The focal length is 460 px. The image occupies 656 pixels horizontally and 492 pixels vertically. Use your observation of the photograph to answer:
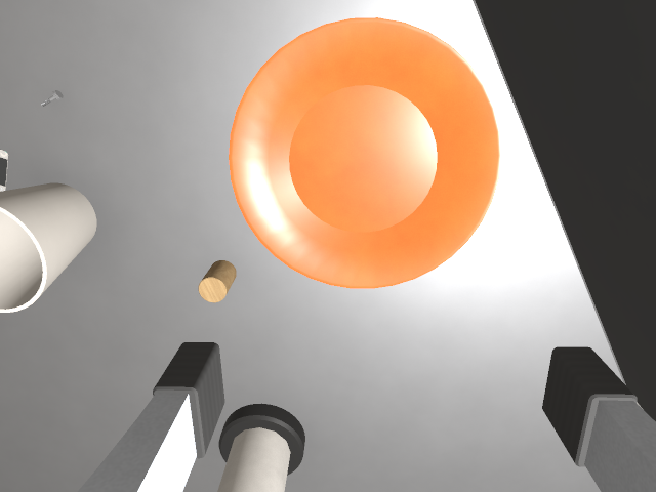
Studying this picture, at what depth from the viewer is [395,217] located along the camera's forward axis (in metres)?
0.392

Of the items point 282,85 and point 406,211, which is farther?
point 406,211

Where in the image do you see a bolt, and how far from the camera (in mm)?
(55, 95), 366 mm

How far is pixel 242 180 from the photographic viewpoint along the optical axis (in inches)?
14.58

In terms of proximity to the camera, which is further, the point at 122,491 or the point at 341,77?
the point at 341,77

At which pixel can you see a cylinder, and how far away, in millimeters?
(217,281), 387 millimeters

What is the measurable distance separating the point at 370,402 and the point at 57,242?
323 mm

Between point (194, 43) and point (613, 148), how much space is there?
0.627m

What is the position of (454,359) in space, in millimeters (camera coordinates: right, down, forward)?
(124, 111, 447)

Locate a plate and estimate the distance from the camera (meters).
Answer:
(365,153), 0.373 meters

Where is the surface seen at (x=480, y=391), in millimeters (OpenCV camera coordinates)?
(153, 146, 460)

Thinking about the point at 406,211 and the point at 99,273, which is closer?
the point at 406,211

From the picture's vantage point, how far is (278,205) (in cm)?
38.6

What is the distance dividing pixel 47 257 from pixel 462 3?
350 mm

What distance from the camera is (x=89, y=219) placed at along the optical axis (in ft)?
1.305

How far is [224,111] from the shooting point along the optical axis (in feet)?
1.215

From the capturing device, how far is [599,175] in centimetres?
78.9

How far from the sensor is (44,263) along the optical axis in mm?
325

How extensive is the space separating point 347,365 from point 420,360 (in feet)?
0.236

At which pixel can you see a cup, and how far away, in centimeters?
(52, 233), 33.8 centimeters

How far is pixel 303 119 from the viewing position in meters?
0.365
